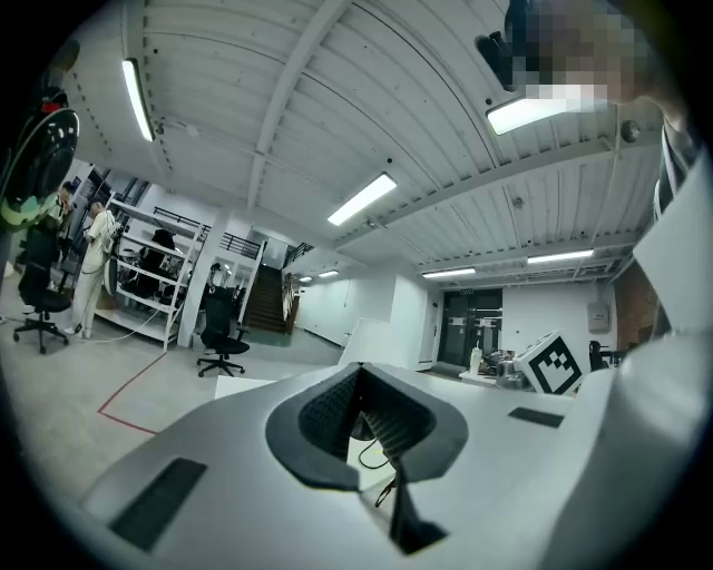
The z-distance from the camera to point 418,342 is 4.2 m.
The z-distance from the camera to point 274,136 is 1.5 m.
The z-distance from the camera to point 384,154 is 1.6 m.
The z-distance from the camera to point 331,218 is 2.3 m.
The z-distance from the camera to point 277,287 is 5.2 m.
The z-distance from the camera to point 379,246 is 3.8 m.
